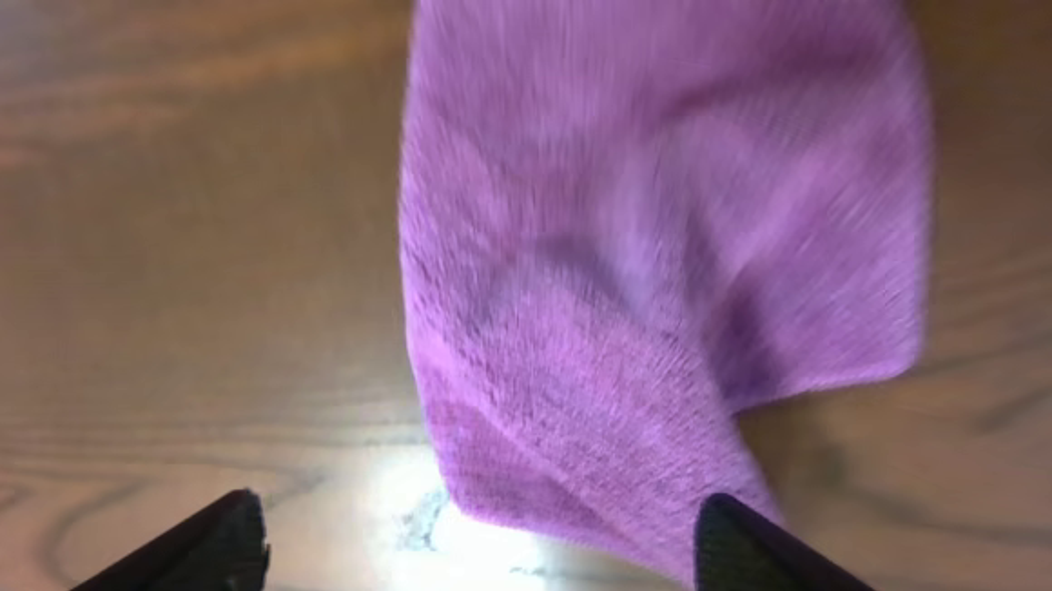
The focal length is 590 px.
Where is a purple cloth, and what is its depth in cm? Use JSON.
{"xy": [666, 147], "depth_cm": 19.8}
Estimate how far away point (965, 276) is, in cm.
19.3
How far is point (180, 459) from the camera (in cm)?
29.7
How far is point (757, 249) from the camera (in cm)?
19.9
